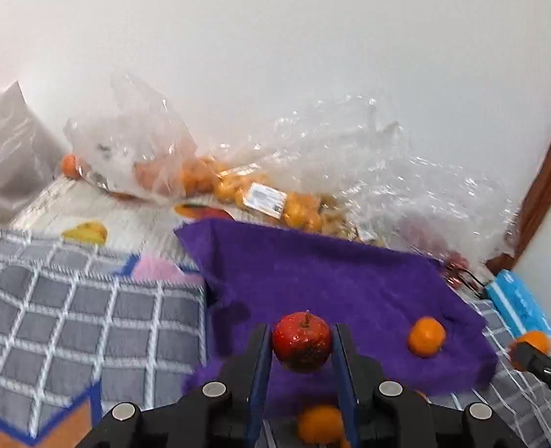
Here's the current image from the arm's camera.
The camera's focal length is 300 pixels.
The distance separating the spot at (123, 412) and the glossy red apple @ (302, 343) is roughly 68 millimeters.
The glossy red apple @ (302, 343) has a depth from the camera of 106 millimeters.
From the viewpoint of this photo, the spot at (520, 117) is 477 millimeters away.
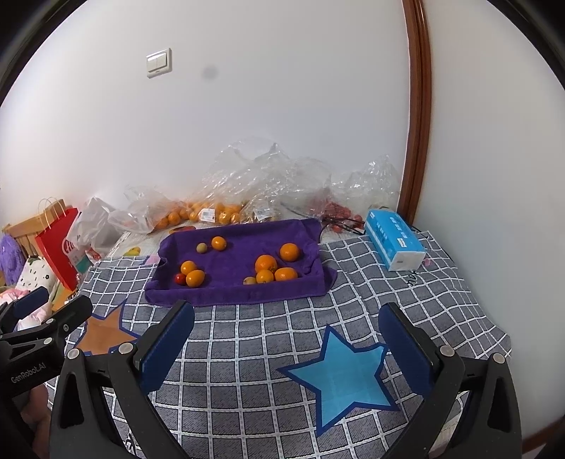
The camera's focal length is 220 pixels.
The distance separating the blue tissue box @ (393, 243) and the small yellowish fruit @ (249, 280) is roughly 288 millimeters.
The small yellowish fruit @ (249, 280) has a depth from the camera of 379 millimeters.
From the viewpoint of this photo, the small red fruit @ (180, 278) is 386 millimeters away.
